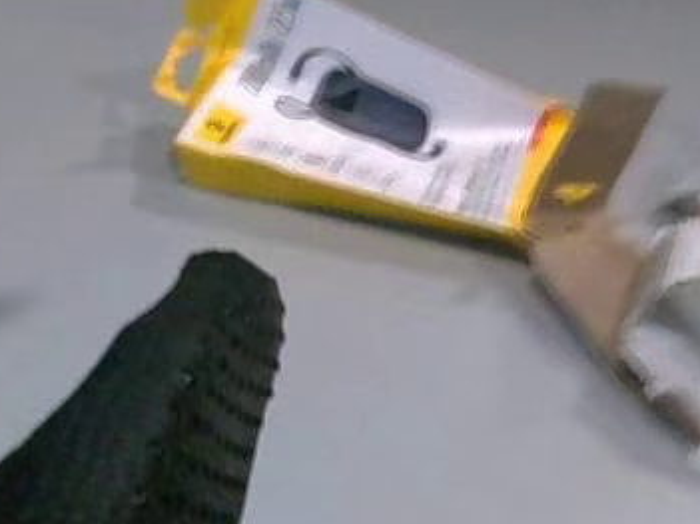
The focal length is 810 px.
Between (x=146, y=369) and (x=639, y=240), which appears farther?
(x=639, y=240)

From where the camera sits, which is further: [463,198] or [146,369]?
[463,198]

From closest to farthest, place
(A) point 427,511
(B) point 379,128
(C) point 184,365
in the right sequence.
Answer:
(C) point 184,365 < (A) point 427,511 < (B) point 379,128

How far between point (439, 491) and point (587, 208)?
152mm

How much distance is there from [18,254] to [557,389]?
20.2 cm

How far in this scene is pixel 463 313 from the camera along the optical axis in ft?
1.005

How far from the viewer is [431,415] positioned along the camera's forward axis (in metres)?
0.260

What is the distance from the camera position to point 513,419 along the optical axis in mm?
262

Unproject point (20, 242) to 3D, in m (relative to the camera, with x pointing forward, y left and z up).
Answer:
(0.320, 0.122, 0.008)

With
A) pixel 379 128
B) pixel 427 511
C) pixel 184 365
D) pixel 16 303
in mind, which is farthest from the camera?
pixel 379 128

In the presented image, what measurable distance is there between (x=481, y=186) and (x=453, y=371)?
9.9 centimetres

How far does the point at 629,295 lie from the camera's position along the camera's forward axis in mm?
296

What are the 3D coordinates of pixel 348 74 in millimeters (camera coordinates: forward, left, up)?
(367, 0, 85)

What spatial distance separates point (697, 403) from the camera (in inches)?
9.79

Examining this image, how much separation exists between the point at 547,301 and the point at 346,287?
0.080m

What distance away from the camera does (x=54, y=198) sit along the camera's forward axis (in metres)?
0.350

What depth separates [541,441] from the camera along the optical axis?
0.836ft

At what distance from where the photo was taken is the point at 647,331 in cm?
25.9

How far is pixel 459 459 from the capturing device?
9.67 inches

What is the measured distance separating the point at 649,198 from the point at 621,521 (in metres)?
0.215

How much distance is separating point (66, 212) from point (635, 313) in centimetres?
22.6

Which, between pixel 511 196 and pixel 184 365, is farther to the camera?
pixel 511 196

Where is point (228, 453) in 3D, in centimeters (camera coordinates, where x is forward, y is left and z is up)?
(8.4, 1.2, -1.9)
